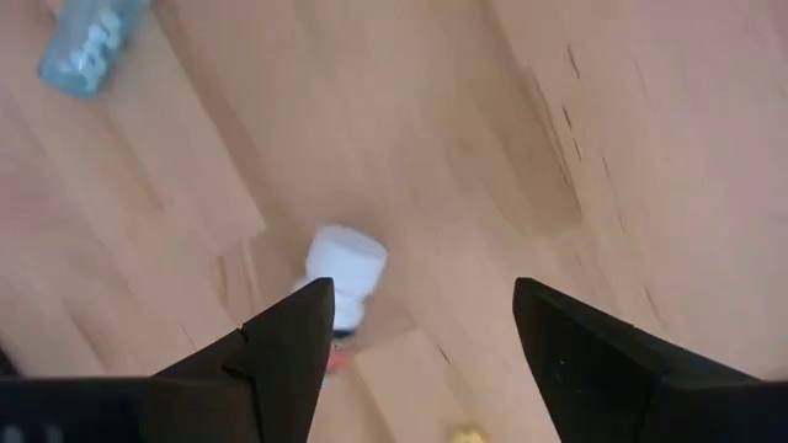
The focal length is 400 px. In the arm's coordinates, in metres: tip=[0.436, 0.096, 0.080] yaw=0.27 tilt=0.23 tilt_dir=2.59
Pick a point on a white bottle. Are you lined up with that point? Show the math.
White bottle: pixel (346, 257)
Where the gripper would land: (441, 229)
Offset right in the picture ≈ -0.039 m
Offset up in the picture ≈ -0.008 m
Picture right, in the arm's axes = (cos(yaw), sin(yaw)) = (cos(0.27), sin(0.27)) = (0.964, 0.267)
Picture up, in the arm's axes = (-sin(yaw), cos(yaw)) = (-0.267, 0.964)
Move = offset right · picture right + offset up · picture up = -0.039 · (0.964, 0.267) + (-0.008) · (-0.267, 0.964) = (-0.035, -0.018) m
Goal = tip + move = (0.436, 0.096) + (-0.035, -0.018) = (0.401, 0.078) m
Distance to move = √((-0.035)² + (-0.018)²) = 0.039 m
Lined up (within 0.02 m)? 0.039 ≥ 0.02, so no
